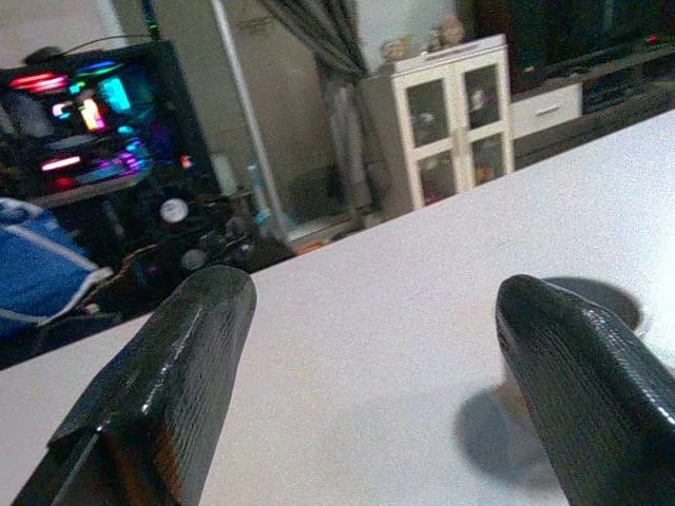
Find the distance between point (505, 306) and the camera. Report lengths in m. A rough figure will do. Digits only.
0.10
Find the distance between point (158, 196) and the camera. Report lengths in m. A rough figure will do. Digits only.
0.84
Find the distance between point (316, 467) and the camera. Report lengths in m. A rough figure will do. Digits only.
0.27
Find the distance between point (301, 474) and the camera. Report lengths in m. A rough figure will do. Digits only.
0.27
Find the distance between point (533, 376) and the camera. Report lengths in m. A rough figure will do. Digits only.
0.09
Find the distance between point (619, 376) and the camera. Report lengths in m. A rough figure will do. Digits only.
0.06
